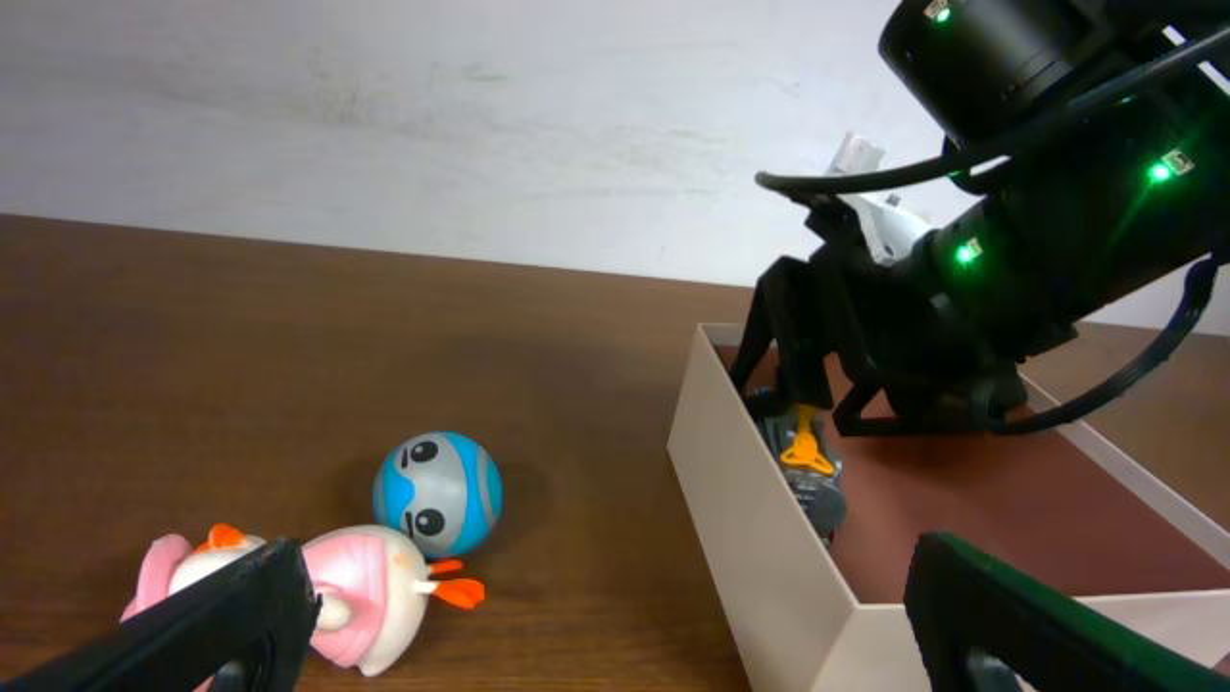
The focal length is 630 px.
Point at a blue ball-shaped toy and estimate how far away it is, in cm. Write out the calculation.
Pixel: (437, 496)
Edges: (388, 455), (492, 527)
Size in the image = √((492 − 388)² + (527 − 455)²) = 126 px
True size ≈ 5.7 cm
Distance from the camera = focal length × true size ÷ size in the image = 630 × 5.7 ÷ 126 = 28.5 cm
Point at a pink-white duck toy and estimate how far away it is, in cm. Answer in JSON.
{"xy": [369, 569], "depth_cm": 23.4}
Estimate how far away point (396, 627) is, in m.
0.237
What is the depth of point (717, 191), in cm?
60.6
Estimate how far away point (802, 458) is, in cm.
31.8
